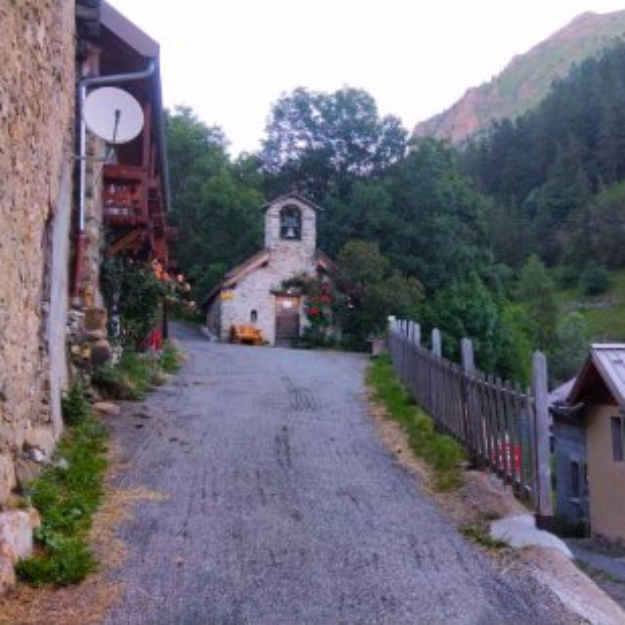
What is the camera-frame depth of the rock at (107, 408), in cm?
1086.7
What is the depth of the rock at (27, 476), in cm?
628.5
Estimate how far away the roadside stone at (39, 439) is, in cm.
721.5
